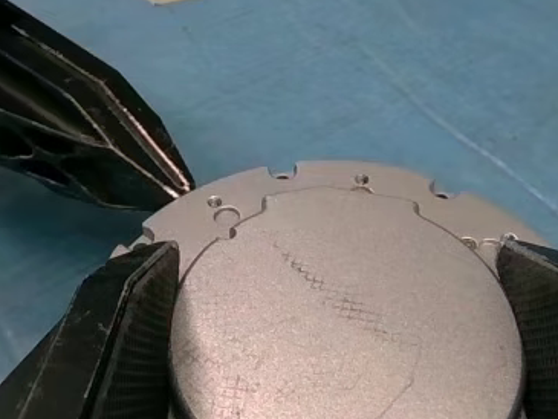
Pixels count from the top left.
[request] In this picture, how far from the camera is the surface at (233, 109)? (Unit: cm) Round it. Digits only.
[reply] 20
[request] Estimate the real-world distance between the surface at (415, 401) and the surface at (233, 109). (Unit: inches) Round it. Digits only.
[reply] 5
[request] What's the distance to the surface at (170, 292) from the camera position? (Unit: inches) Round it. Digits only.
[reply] 4
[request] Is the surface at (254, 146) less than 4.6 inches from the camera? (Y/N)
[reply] N
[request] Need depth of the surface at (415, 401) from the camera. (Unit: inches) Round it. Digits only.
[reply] 3
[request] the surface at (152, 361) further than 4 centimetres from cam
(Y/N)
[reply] Y
